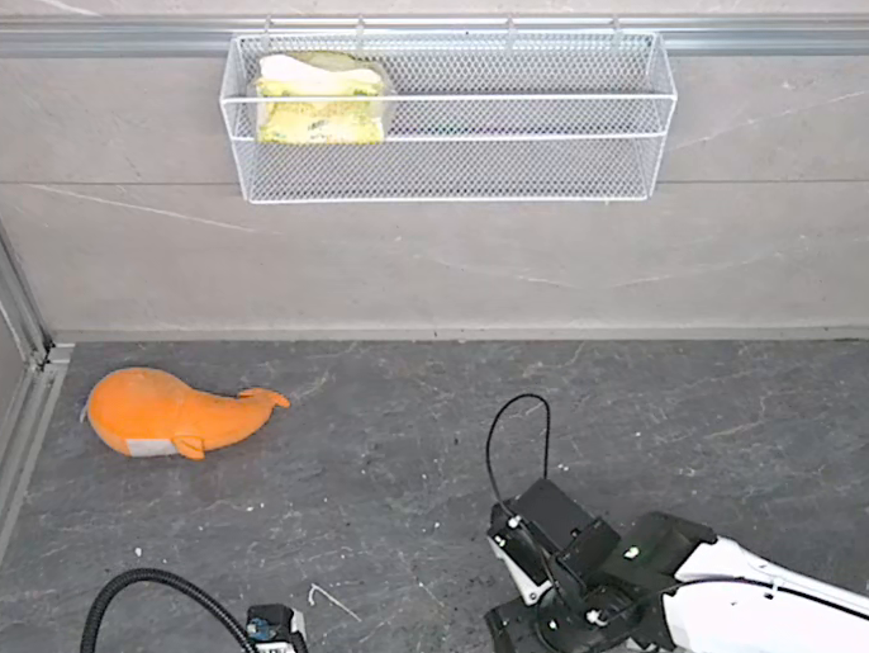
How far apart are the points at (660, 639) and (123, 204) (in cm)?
81.6
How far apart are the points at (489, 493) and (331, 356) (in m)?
0.294
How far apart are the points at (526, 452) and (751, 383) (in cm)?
31.4
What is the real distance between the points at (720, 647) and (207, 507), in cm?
65.6
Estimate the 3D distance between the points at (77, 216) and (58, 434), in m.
0.265
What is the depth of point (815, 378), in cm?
118.9
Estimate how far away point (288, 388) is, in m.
1.184
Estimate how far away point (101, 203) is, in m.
1.096
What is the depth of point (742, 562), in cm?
57.8
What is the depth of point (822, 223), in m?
1.135
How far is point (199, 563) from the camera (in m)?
1.017
